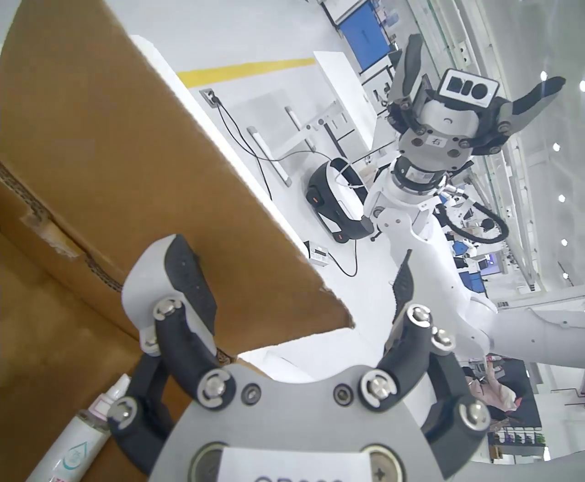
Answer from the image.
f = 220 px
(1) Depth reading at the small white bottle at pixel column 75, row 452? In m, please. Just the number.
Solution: 0.16
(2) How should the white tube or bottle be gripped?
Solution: Gently, without squeezing it hard.
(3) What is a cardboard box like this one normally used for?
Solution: It is used to store, pack or ship items.
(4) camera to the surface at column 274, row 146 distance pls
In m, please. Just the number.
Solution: 1.70
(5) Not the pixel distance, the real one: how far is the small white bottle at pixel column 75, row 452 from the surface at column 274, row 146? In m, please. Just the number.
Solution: 1.80
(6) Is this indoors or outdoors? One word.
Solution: Indoors
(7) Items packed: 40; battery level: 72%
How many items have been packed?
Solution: 40 items
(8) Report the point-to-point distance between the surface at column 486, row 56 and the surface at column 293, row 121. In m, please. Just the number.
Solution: 5.69
